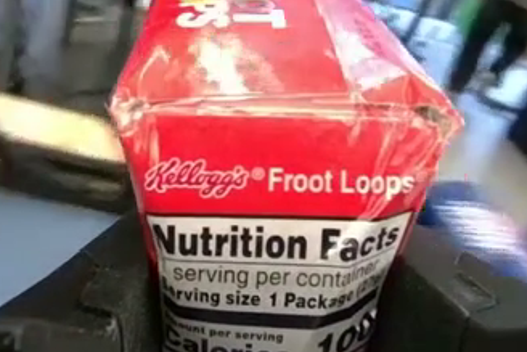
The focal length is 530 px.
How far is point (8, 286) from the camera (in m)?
0.47
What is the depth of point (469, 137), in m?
3.31
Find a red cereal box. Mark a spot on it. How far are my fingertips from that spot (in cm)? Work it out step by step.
Where the fingertips would meet: at (267, 216), depth ~ 10.9 cm
Red cereal box: at (286, 119), depth ~ 6.5 cm
Forward = object depth - fingertip depth = 6.5 - 10.9 = -4.4 cm
Right of the fingertips ~ -0.2 cm
Down from the fingertips ~ -1.9 cm
Total distance = sqrt(forward**2 + right**2 + down**2) = sqrt((-4.4)**2 + (-0.2)**2 + (-1.9)**2) = 4.8 cm
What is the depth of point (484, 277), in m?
0.07
